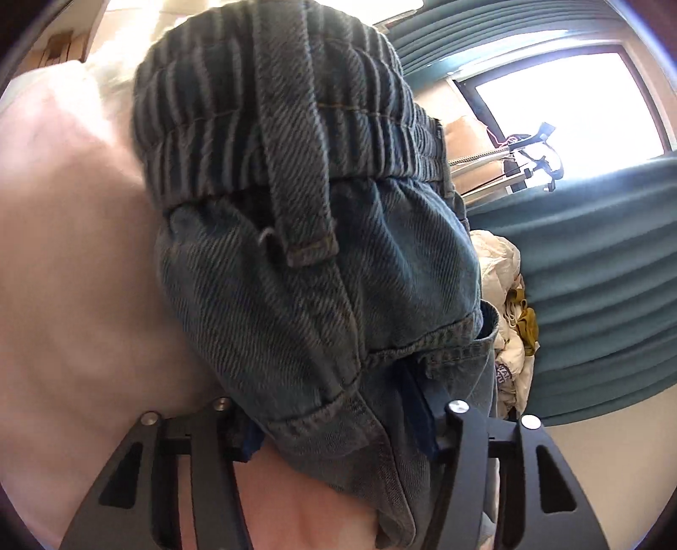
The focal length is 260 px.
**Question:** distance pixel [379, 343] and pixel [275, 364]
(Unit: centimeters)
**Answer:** 3.2

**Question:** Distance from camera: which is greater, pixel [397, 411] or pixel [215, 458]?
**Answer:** pixel [397, 411]

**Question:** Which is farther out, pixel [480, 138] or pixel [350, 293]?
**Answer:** pixel [480, 138]

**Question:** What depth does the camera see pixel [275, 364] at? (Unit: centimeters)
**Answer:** 6.6

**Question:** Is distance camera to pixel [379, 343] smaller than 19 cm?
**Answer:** Yes

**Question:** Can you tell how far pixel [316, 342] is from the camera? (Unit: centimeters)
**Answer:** 6.7

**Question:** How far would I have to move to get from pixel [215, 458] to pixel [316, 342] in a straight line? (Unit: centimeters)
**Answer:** 4.3

